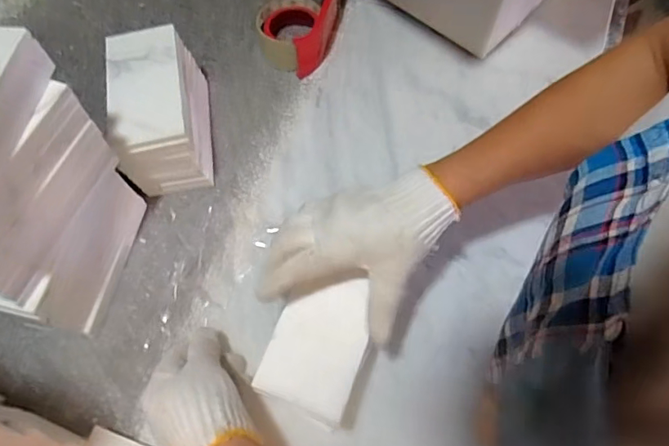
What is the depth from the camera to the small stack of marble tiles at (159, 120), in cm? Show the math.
Edges: (152, 27), (164, 194)
Physical size across the line of sight ≈ 18.3 cm
Apparent size = √((164 - 152)² + (194 - 27)²) = 167 px
Focal length ≈ 510 px
Depth = focal length · physical size / apparent size = 510 · 18.3 / 167 = 55.9 cm
